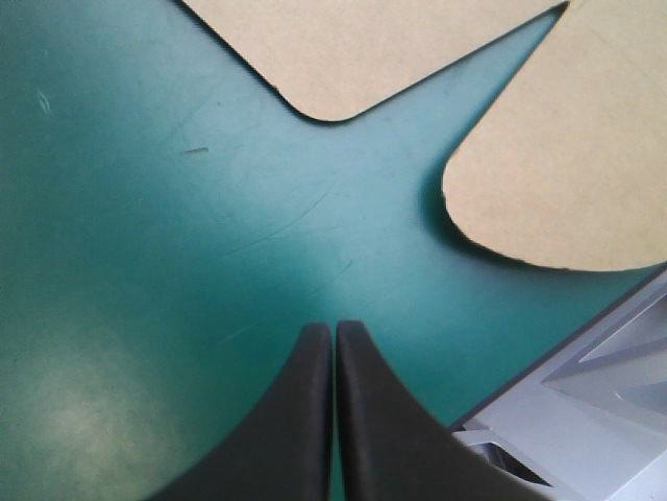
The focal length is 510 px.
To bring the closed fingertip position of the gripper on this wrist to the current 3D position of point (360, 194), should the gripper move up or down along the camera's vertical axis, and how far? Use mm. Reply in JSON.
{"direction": "up", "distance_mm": 42}

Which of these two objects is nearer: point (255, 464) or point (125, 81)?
point (255, 464)

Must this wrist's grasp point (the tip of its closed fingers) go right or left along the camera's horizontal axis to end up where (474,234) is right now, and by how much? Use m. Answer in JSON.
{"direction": "right", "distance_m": 0.049}

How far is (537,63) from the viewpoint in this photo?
0.619 ft

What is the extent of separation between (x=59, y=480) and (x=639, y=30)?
0.840 feet

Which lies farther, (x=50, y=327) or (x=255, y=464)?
(x=50, y=327)

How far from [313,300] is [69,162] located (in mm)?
95

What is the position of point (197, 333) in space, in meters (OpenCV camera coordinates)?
(-0.045, 0.037, 0.176)

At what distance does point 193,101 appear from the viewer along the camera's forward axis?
18.0 centimetres

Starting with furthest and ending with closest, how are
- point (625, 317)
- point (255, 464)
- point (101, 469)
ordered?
1. point (625, 317)
2. point (101, 469)
3. point (255, 464)

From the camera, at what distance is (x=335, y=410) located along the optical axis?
107 mm

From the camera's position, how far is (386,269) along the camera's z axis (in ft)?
0.595

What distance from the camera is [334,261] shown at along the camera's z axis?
0.592 ft

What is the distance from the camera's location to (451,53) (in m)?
0.189

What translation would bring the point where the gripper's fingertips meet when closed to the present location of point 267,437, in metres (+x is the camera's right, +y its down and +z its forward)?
(-0.010, -0.002, -0.047)

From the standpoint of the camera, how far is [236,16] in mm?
183

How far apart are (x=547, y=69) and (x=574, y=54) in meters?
0.012

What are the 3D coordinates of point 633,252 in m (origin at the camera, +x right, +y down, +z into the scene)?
(0.108, 0.010, 0.186)

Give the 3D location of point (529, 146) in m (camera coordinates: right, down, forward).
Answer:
(0.072, -0.028, 0.186)

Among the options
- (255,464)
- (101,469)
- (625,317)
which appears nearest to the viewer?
(255,464)

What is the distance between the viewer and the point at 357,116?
185 millimetres

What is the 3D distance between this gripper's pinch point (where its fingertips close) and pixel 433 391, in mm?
74

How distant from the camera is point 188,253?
17.7 cm

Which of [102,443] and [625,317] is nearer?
[102,443]

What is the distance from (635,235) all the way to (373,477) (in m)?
0.165

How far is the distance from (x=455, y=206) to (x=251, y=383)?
9.4 cm
